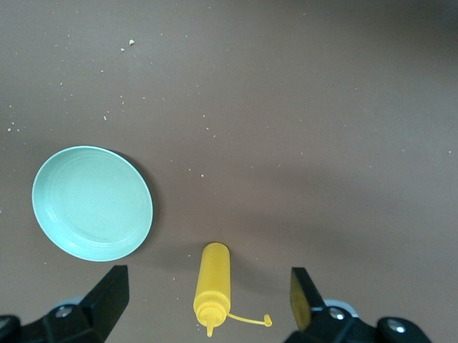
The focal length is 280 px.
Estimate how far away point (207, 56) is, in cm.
41.1
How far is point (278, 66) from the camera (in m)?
0.411
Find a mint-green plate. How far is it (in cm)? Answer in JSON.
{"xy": [93, 203], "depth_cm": 46.8}
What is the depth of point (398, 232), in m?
0.467
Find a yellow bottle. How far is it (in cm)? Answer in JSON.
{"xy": [212, 300], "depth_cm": 34.7}
